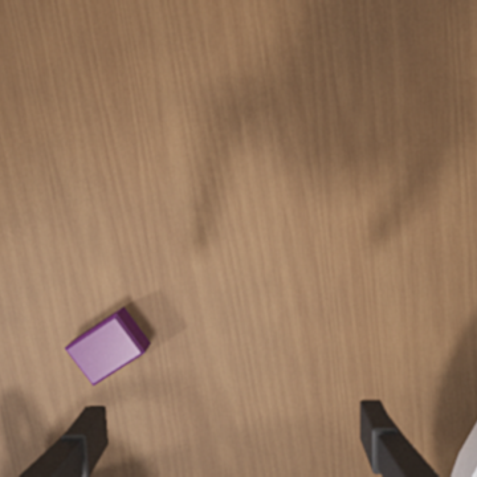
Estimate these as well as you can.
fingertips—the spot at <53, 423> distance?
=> 0.143 meters
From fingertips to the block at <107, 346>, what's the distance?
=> 0.098 meters
